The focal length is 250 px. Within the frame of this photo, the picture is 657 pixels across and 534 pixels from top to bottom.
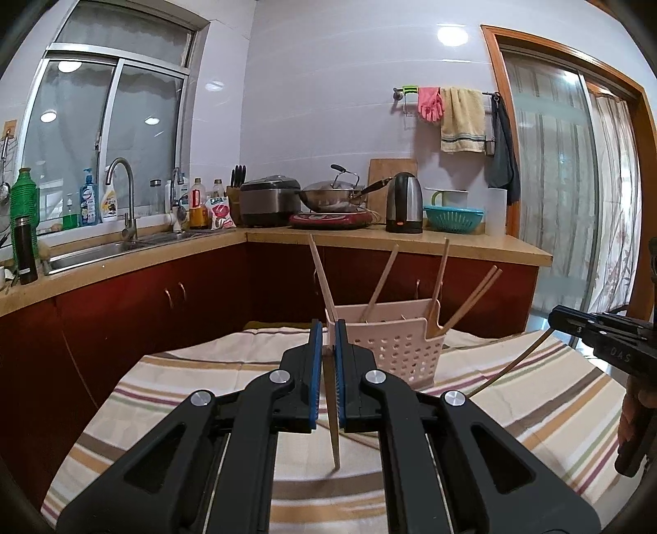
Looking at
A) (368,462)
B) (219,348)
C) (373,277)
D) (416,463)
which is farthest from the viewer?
(373,277)

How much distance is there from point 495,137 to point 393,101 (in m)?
0.579

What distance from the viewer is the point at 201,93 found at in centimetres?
118.5

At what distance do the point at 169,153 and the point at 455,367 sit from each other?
5.744ft

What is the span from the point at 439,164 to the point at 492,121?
0.392 m

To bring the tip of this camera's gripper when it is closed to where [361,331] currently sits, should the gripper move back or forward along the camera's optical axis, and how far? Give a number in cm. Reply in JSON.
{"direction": "forward", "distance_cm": 19.2}

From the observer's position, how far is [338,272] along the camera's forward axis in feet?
2.857

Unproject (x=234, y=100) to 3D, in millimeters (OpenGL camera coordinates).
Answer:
(-684, 1195, -1462)

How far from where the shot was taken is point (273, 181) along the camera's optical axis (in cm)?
108.9

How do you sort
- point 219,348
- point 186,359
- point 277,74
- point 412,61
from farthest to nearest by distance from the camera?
point 277,74, point 412,61, point 219,348, point 186,359

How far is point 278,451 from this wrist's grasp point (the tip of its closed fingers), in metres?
0.251

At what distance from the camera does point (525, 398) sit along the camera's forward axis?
29.2 cm

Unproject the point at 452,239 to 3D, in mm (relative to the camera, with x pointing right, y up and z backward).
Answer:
(412, 85, -774)

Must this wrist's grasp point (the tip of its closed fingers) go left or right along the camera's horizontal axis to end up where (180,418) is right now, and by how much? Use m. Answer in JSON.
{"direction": "left", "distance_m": 0.038}

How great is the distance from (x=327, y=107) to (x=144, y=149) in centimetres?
113.5

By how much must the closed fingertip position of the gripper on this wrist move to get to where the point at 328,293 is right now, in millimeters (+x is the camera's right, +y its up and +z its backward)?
(-1, -7, -234)

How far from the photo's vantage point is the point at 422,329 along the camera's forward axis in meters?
0.334

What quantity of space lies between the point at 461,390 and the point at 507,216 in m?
1.050

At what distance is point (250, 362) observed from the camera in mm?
466

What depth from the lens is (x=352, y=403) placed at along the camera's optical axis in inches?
2.55

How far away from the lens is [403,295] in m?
0.786

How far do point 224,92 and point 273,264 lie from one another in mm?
1357

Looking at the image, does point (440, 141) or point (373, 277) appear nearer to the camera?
point (373, 277)

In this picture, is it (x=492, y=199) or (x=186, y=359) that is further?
(x=492, y=199)

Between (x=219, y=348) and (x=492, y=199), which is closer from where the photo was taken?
(x=219, y=348)

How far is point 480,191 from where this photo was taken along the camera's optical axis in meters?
1.083

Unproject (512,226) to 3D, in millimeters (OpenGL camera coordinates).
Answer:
(923, 194, -1020)
